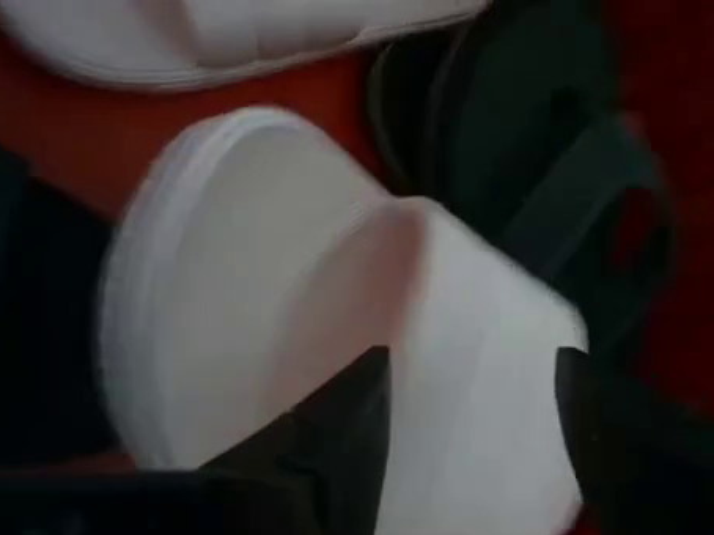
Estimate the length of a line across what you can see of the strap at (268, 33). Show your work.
Actual size ≈ 7.5 cm
Edge pixels: (192, 33), (357, 33)
Size in pixels = 357 - 192 = 165 px
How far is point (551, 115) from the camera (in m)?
0.262
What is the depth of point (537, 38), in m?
0.275
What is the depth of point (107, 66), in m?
0.198
